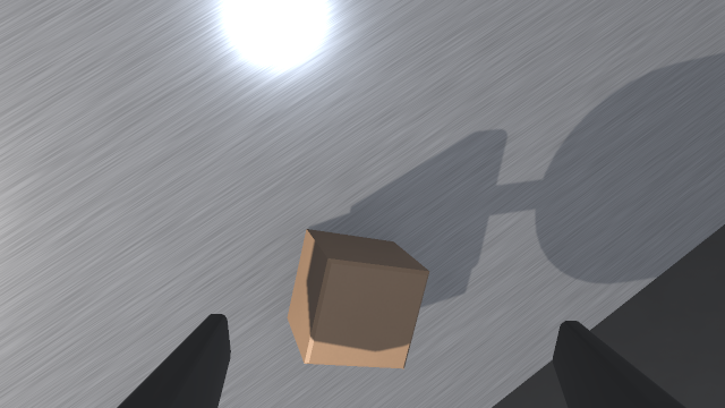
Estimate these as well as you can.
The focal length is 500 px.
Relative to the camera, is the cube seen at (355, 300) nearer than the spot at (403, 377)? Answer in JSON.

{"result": true}

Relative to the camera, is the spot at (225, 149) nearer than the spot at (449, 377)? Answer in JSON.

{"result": true}

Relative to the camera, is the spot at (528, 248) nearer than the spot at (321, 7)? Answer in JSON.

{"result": false}

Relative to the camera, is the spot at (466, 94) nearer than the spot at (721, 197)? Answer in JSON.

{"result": true}

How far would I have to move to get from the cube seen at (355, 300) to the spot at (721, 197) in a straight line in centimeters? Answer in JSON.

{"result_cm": 20.7}

